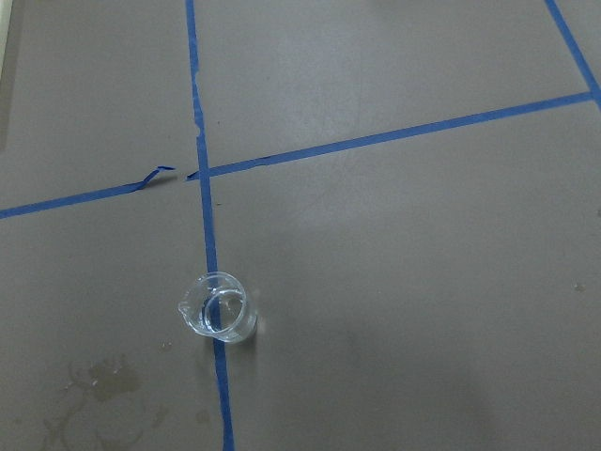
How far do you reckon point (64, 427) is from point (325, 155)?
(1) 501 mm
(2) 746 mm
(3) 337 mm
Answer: (3) 337 mm
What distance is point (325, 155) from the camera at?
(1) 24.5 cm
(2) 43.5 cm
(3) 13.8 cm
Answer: (2) 43.5 cm
